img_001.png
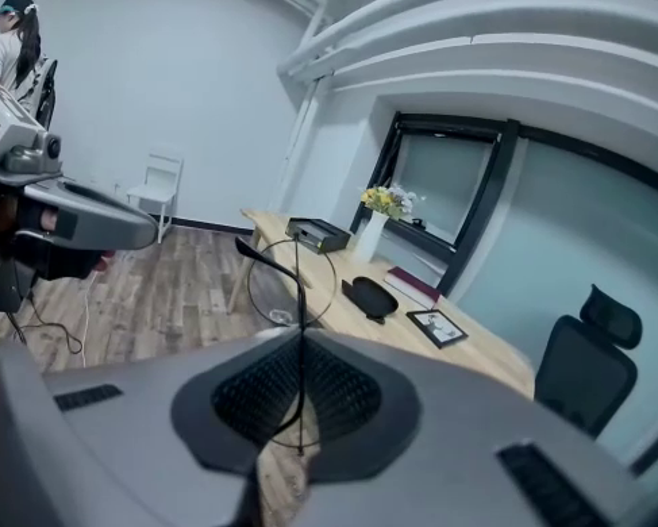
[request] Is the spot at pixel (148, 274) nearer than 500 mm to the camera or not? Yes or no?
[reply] no
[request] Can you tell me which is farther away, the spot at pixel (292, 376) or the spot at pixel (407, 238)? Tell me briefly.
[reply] I'd go with the spot at pixel (407, 238).
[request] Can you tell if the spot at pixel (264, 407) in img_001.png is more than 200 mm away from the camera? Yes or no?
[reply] no
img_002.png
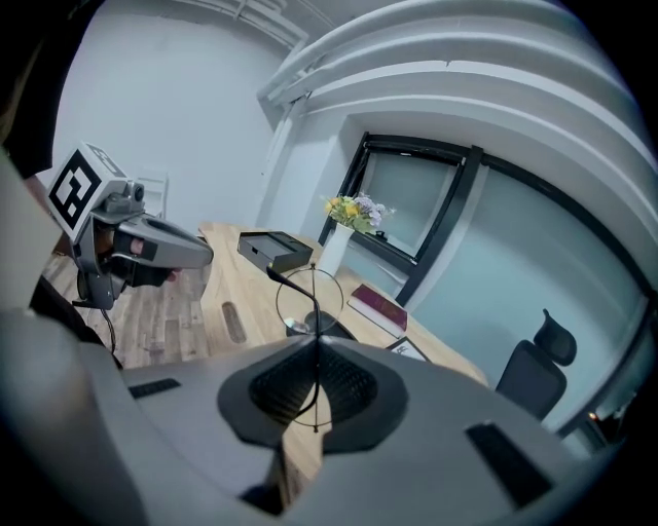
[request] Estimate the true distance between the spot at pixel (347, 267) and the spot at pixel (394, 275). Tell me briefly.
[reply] That's roughly 413 mm.
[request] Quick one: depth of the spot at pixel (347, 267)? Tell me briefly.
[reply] It's roughly 908 mm from the lens.
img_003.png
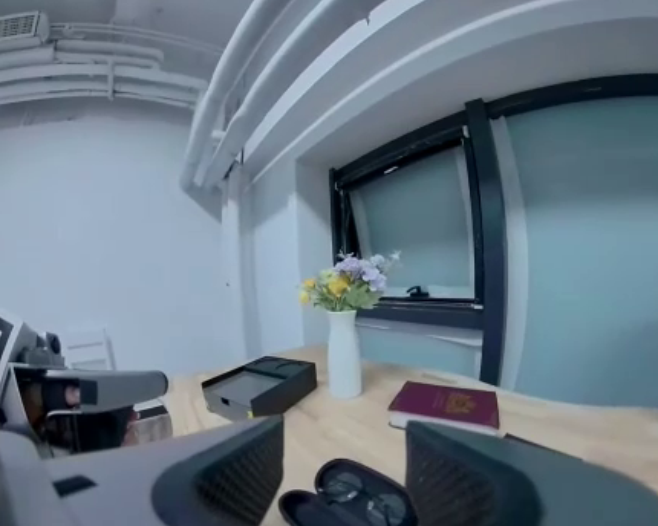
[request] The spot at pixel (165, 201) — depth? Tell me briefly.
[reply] I'd say 1781 mm.
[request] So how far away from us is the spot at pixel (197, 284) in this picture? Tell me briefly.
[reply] 1827 mm from the camera.
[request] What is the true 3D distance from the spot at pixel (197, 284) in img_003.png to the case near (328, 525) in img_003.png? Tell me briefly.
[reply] Roughly 1988 mm.
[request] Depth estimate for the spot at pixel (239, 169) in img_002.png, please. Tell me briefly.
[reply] I'd say 1517 mm.
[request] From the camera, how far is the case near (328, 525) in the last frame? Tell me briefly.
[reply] The depth is 174 mm.
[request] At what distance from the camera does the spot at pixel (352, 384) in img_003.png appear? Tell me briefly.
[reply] Depth: 546 mm.
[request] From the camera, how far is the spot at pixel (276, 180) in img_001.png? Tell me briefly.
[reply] It's roughly 2148 mm from the lens.
